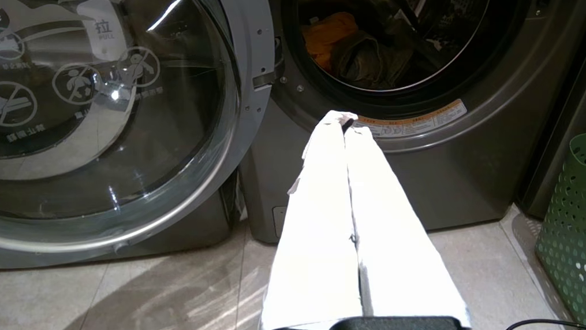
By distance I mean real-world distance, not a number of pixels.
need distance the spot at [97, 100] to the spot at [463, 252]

0.84 metres.

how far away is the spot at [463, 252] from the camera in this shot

0.91 metres.

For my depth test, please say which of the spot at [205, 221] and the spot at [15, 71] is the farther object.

The spot at [205, 221].

